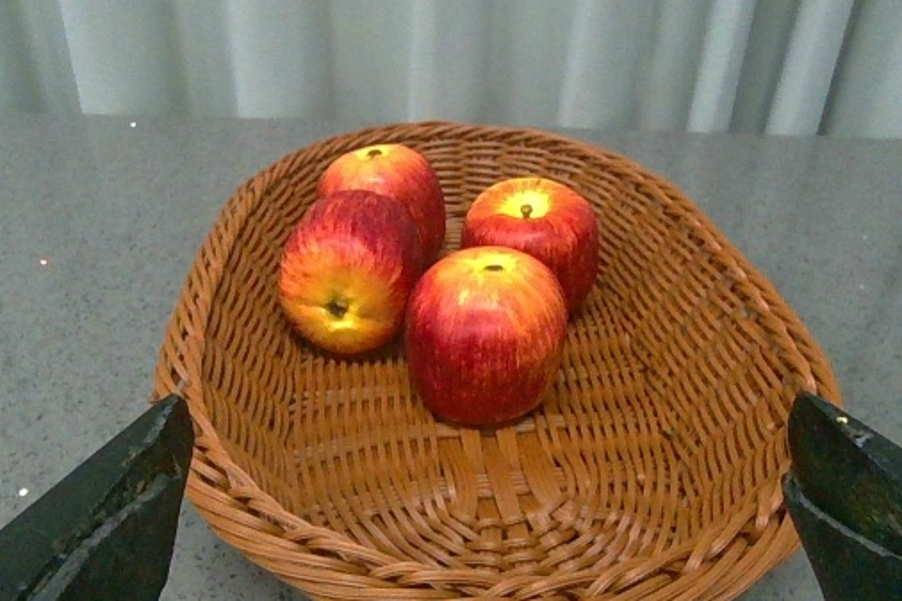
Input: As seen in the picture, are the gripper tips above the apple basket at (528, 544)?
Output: yes
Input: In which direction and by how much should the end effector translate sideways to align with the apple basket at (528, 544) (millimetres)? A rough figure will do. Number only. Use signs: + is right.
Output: +31
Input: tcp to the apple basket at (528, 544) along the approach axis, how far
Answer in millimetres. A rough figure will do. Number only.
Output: 86
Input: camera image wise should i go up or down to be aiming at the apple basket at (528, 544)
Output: down
